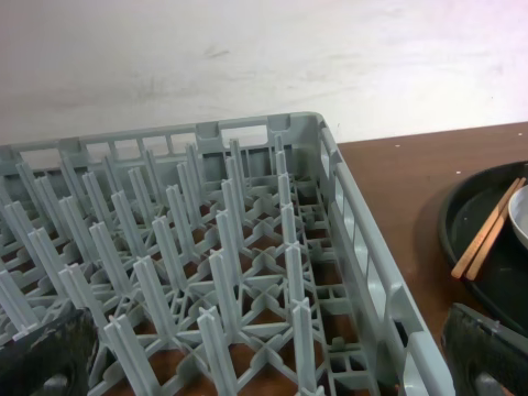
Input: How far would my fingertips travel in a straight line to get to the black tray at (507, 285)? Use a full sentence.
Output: From the end effector fingertips to the black tray it is 303 mm.
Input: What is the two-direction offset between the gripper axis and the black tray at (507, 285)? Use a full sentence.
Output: The alignment correction needed for the black tray at (507, 285) in the gripper's own frame is 207 mm to the right and 133 mm down.
